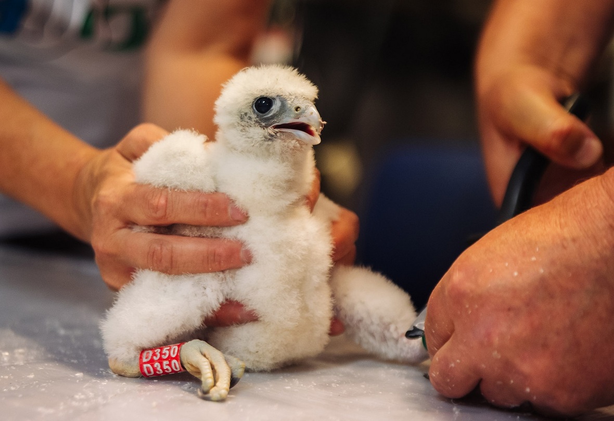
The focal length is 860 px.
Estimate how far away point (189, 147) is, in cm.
40.7
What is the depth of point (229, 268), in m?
0.394
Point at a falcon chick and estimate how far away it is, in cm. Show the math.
Position in the image: (273, 242)
Endpoints: (224, 397), (270, 65)
Size in pixels = sqrt((270 - 224)^2 + (397 - 65)^2) = 335 px
Physical size: about 15.5 cm
Distance from the camera = focal length * physical size / size in pixels = 860 * 15.5 / 335 = 39.8 cm
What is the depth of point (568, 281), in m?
0.351
